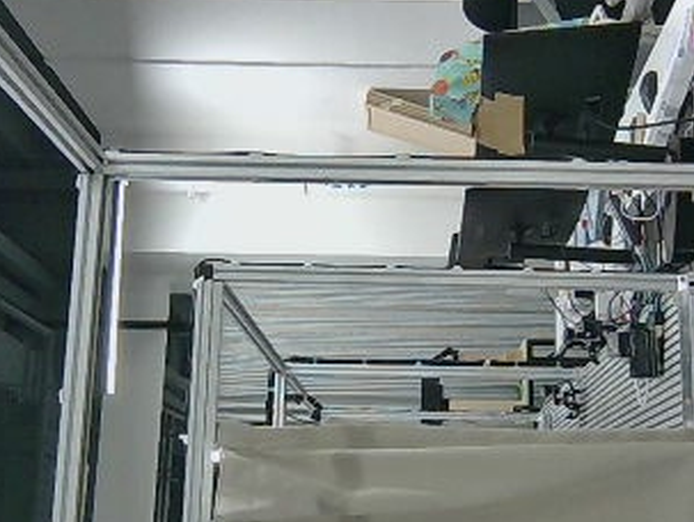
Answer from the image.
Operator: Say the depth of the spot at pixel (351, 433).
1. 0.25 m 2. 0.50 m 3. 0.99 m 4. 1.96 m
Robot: 4
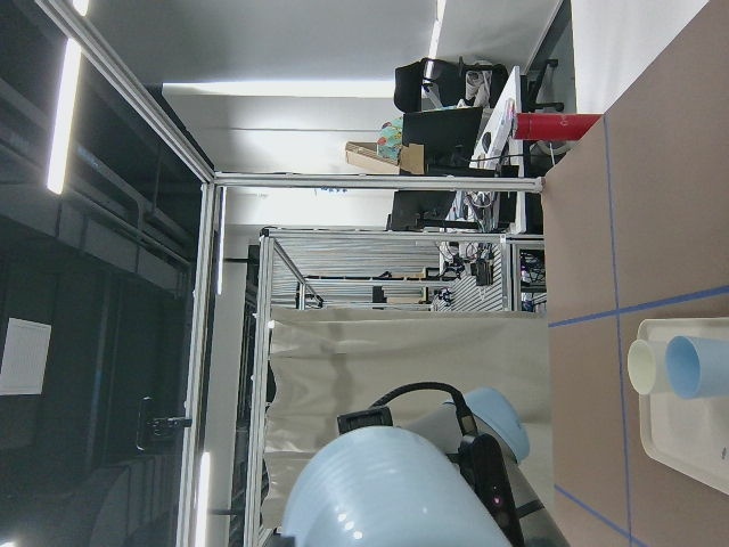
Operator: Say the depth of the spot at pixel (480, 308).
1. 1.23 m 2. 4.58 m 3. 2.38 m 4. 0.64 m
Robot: 3
